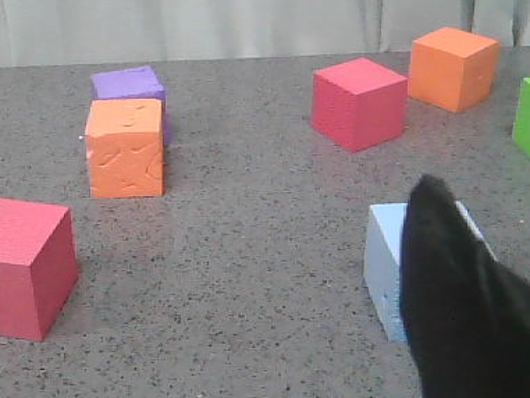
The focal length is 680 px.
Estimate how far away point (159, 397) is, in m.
0.391
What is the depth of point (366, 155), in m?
0.619
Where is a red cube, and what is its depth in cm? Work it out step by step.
Pixel: (358, 110)
Edges: (313, 105), (405, 105)
Apparent size = 405 - 313 = 92 px
Real size ~ 8.3 cm
Depth = focal length * real size / apparent size = 680 * 8.3 / 92 = 61.3 cm
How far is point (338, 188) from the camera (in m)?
0.571
